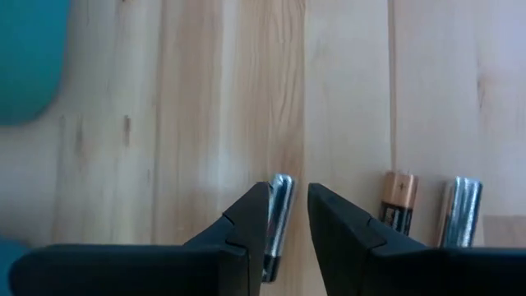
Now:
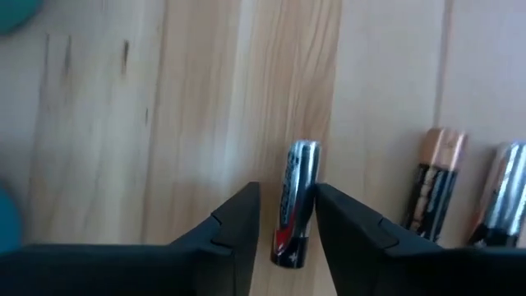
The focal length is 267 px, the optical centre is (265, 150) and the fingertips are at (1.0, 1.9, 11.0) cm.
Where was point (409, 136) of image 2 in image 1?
[370, 178]
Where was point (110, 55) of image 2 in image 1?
[114, 128]
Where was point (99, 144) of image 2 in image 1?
[111, 201]
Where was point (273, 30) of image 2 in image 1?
[249, 95]
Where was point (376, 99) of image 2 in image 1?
[339, 148]
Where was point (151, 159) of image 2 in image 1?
[155, 206]
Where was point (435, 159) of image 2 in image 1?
[393, 198]
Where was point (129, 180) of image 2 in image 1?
[138, 228]
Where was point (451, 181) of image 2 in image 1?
[407, 217]
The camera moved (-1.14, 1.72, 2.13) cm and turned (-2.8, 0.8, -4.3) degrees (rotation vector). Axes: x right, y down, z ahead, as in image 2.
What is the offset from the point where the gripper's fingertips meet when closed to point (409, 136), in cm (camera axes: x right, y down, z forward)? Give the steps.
In image 1: (370, 178)
Lens distortion: small
Without the rotation = (370, 178) rotated by (2.8, -0.8, 4.3) degrees = (363, 172)
Parallax in x = 363 - 409 = -46 px
Pixels from centre = 363 - 265 = 98 px
Depth = (focal length × move right - pixels from centre × move ahead) / parallax = (267 × (-1.14) - 98 × 2.13) / (-46) = (-304.38 - 208.74) / (-46) = -513.12 / (-46) = 11.2 cm
Right of the camera = (x - centre x) × depth / focal length = (409 - 265) × 11.2 / 267 = 6.0 cm
Down from the camera = (y - centre y) × depth / focal length = (136 - 150) × 11.2 / 267 = -0.6 cm
From the fingertips = (right, down, depth) - fingertips = (6.0, -0.6, 11.2) - (1.0, 1.9, 11.0) = (5.0, -2.5, 0.2) cm
If I closed now, would that point be between the fingertips? no
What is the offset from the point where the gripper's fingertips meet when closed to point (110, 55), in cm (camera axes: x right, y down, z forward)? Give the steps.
In image 1: (114, 128)
Lens distortion: small
Without the rotation = (114, 128) rotated by (2.8, -0.8, 4.3) degrees = (111, 103)
Parallax in y = 103 - 55 = 48 px
Pixels from centre = 103 - 150 = -47 px
Depth = (focal length × move down - pixels from centre × move ahead) / parallax = (267 × 1.72 - (-47) × 2.13) / 48 = (459.24 - (-100.11)) / 48 = 559.35 / 48 = 11.7 cm
Right of the camera = (x - centre x) × depth / focal length = (110 - 265) × 11.7 / 267 = -6.8 cm
Down from the camera = (y - centre y) × depth / focal length = (55 - 150) × 11.7 / 267 = -4.2 cm
From the fingertips = (right, down, depth) - fingertips = (-6.8, -4.2, 11.7) - (1.0, 1.9, 11.0) = (-7.8, -6.1, 0.7) cm
If I closed now, would that point be between the fingertips? no
